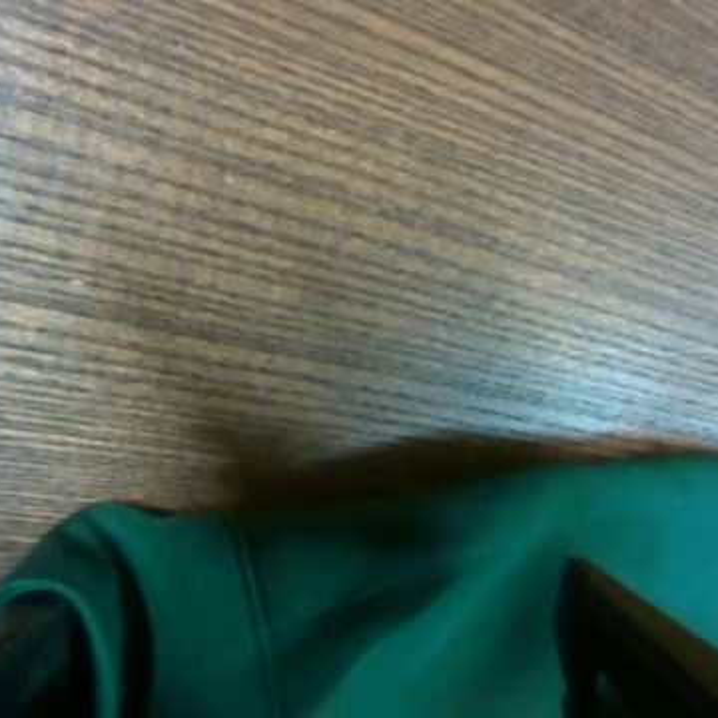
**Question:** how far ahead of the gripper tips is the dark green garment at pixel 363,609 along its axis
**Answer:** approx. 1.2cm

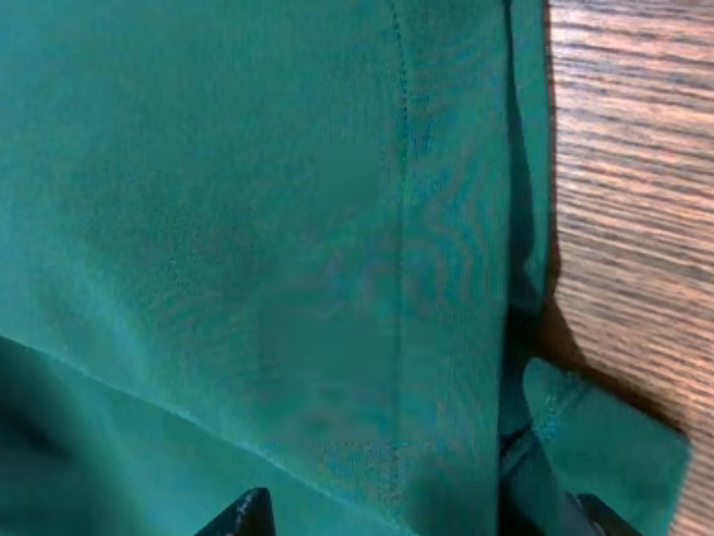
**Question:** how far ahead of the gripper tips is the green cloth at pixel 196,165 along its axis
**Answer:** approx. 5.8cm

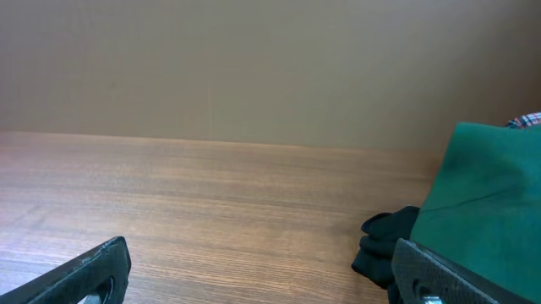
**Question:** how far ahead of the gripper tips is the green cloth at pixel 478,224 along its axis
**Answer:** approx. 9.0cm

